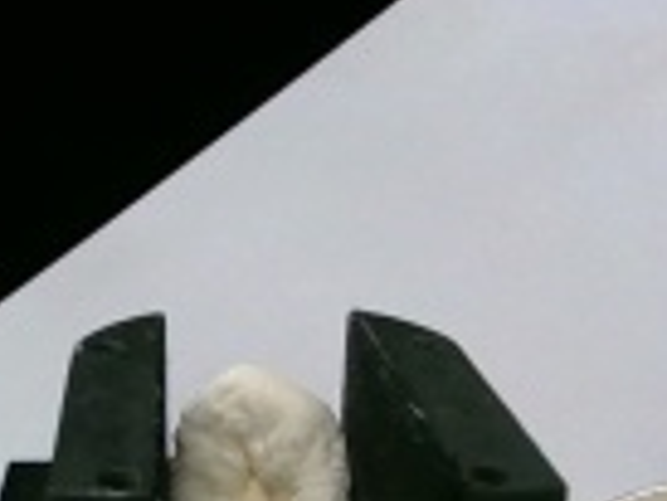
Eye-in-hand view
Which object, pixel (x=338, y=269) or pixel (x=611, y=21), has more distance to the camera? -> Pixel (x=611, y=21).
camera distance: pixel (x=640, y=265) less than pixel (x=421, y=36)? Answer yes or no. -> Yes.
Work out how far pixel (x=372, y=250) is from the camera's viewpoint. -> 40.9 cm.
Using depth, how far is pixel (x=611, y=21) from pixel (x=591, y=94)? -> 5.8 cm.
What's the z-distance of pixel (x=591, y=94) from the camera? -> 43.2 cm.
